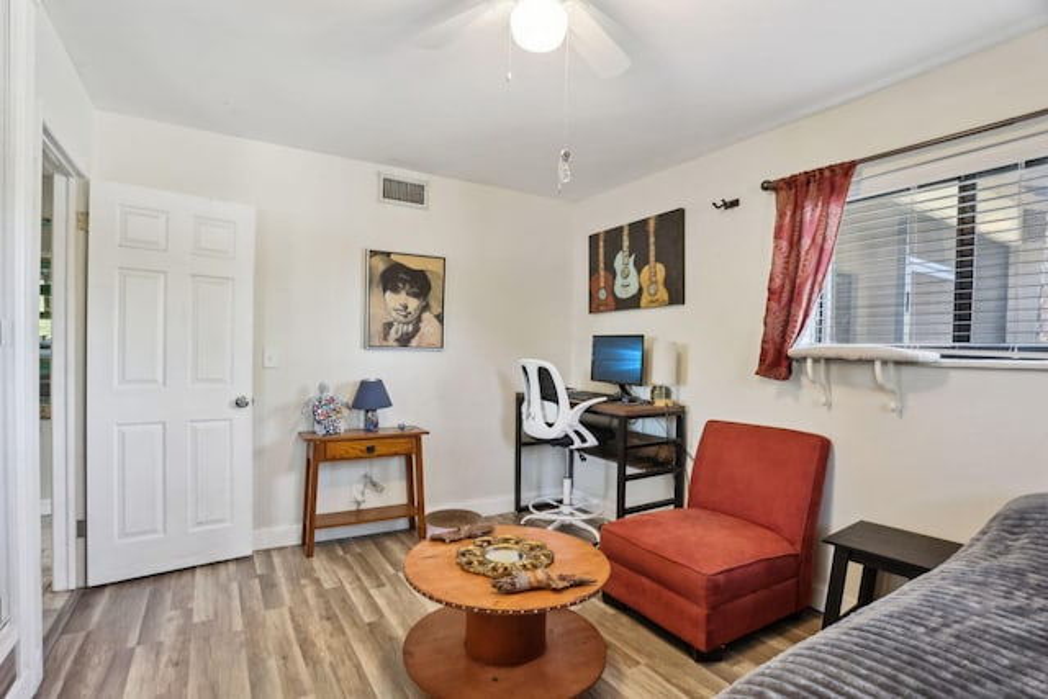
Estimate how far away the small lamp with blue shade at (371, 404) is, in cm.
318.8
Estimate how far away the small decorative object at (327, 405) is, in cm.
310.9
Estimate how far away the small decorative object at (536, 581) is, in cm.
168.5
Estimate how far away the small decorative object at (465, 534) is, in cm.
211.7
